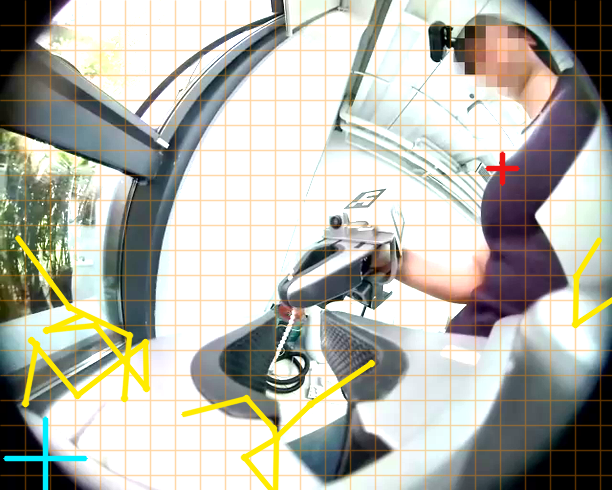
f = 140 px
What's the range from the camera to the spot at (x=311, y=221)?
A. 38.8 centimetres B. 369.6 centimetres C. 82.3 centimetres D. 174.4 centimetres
D
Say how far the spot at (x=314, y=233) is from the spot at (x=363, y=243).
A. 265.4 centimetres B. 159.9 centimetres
B
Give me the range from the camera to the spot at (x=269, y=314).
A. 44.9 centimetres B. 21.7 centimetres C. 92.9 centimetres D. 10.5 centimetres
D
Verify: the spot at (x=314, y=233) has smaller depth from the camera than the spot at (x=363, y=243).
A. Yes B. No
B
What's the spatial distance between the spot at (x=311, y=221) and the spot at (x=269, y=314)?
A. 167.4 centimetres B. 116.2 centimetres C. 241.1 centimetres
A
